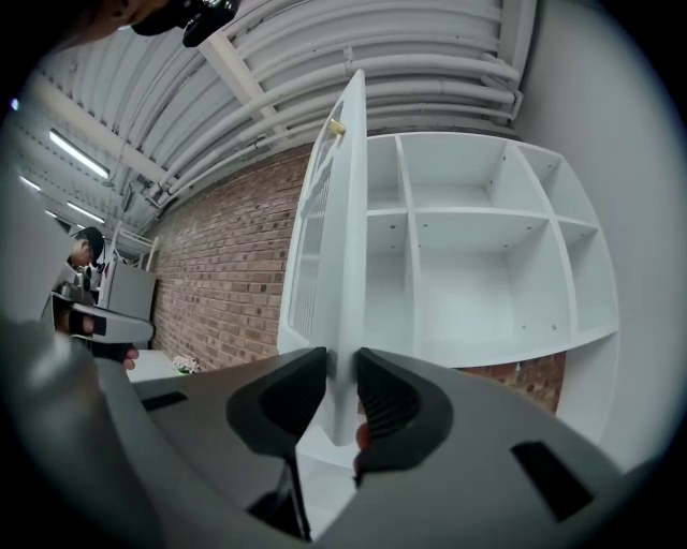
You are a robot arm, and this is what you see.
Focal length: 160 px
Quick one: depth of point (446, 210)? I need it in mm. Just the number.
311
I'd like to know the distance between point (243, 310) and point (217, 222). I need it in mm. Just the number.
816
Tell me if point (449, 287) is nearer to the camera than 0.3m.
no
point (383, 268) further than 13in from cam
yes
